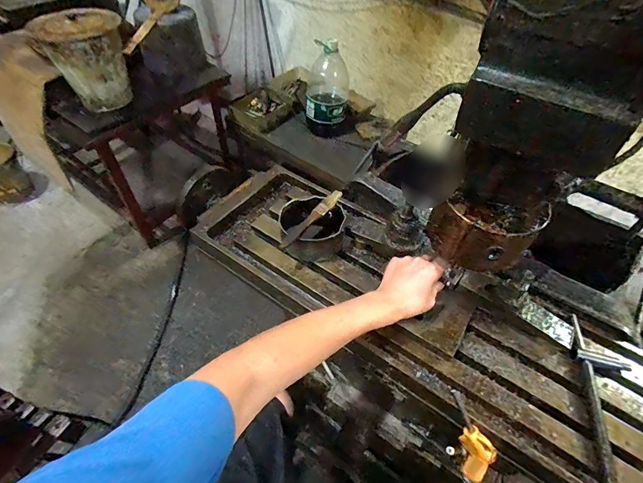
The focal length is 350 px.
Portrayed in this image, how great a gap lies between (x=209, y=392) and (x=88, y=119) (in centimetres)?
138.9

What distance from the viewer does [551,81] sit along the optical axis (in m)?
0.266

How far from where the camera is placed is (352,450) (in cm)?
59.6

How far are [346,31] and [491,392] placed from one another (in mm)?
1712

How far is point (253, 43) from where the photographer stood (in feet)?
6.442

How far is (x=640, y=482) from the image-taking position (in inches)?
16.06

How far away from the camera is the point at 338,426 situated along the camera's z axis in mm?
615

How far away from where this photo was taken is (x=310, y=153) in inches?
66.02

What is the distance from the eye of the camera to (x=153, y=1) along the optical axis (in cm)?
136.3

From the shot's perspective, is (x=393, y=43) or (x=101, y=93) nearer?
(x=101, y=93)

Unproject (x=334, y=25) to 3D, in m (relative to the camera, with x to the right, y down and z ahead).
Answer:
(0.061, -1.058, 1.723)

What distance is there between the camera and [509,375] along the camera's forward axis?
48.5 cm

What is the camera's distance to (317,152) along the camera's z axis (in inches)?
65.83

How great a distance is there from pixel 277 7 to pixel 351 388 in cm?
195.5

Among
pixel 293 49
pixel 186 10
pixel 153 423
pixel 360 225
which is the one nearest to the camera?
pixel 153 423

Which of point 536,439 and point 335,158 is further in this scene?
point 335,158

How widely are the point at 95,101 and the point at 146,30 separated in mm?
322

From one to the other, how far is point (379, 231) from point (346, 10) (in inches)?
57.55

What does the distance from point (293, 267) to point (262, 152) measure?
1.276 m

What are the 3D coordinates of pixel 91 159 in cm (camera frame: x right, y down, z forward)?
(-126.9, -45.4, 194.2)

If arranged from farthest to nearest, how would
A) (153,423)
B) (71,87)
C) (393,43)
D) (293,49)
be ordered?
1. (293,49)
2. (393,43)
3. (71,87)
4. (153,423)

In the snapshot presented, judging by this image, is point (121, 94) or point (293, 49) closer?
point (121, 94)

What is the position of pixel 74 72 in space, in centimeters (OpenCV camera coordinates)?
(-79.8, -54.5, 113.7)
